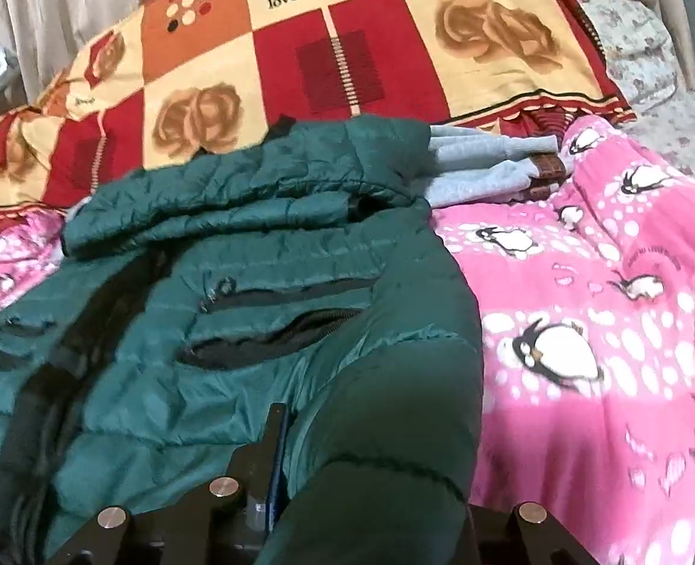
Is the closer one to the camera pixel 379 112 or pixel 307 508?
pixel 307 508

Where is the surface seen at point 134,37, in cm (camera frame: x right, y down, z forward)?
(-45.4, -57.4, 60.0)

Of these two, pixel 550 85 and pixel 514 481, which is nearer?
pixel 514 481

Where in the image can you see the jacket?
(249, 280)

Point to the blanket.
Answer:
(639,346)

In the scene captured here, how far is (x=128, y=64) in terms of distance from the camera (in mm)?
612

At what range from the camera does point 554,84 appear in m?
0.410

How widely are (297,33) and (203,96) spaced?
0.202 meters

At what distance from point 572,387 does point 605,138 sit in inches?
13.16

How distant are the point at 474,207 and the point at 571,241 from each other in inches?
4.55

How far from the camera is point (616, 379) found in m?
0.154

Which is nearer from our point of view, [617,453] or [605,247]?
[617,453]

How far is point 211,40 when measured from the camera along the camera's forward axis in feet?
1.853

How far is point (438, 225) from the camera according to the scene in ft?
1.112

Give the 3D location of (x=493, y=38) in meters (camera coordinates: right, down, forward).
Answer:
(0.228, -0.373, 0.443)

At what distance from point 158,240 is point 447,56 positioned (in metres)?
0.473

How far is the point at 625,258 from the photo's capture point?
24.7cm

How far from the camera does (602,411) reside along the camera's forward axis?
14.2cm

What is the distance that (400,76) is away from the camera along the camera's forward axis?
49.8cm
